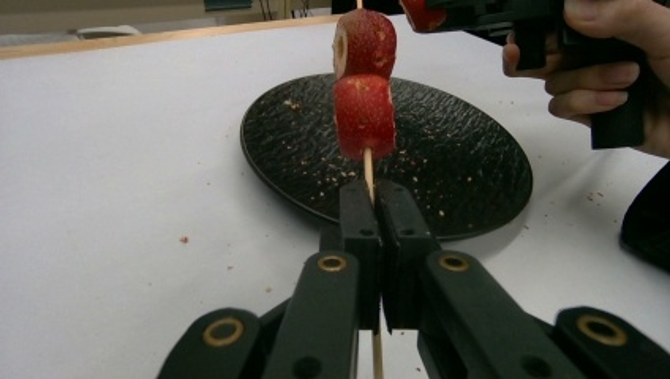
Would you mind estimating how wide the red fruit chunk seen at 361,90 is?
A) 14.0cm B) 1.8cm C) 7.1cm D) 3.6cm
B
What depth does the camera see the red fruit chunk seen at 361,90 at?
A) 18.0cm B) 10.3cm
B
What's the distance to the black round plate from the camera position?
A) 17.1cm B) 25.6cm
B
